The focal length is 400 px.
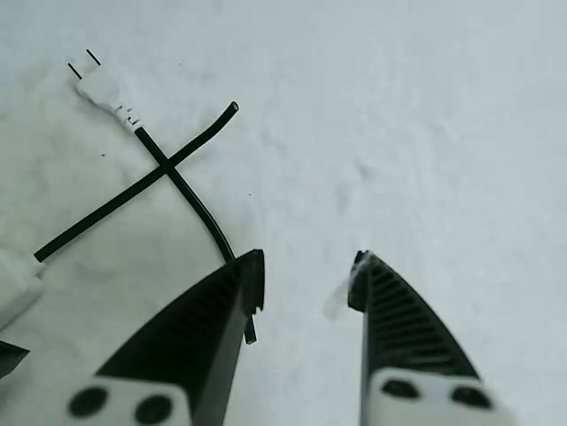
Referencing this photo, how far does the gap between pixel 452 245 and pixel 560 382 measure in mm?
80

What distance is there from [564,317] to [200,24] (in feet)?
0.814

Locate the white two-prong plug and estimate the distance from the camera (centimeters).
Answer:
(98, 84), 22.7 centimeters

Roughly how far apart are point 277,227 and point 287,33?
11.3cm

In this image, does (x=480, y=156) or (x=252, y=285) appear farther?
(x=480, y=156)

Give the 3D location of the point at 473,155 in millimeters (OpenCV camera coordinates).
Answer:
(103, -27, 214)

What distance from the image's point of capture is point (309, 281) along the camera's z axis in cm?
20.4

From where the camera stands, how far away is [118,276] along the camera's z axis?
0.680 feet

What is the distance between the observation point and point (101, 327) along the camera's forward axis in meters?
0.203

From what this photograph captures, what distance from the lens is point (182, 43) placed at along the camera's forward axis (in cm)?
23.3

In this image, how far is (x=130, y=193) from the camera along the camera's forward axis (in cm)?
21.5

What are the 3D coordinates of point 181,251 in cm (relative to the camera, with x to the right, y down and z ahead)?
(-5.0, 2.3, 20.9)

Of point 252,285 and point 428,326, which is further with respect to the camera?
point 252,285

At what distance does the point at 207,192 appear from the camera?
0.215 metres

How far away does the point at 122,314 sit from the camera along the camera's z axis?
0.204m

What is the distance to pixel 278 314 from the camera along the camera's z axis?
0.202 m

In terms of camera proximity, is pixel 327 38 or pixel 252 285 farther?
pixel 327 38

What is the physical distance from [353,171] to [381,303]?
11.7 centimetres
